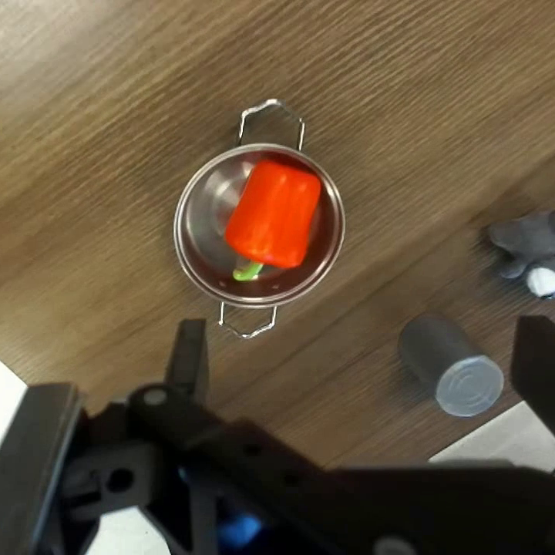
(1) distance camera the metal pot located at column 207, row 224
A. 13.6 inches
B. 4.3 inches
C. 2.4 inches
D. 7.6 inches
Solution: A. 13.6 inches
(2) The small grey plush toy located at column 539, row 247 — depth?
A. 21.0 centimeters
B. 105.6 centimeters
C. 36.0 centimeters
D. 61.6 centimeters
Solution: C. 36.0 centimeters
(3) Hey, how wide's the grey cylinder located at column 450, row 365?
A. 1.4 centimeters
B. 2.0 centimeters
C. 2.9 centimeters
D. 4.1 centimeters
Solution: D. 4.1 centimeters
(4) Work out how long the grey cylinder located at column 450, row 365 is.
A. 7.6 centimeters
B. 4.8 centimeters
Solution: A. 7.6 centimeters
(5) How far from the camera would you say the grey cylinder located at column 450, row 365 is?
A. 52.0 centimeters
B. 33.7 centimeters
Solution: B. 33.7 centimeters
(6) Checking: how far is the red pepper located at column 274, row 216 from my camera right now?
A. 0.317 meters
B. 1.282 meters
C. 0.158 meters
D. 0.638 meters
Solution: A. 0.317 meters
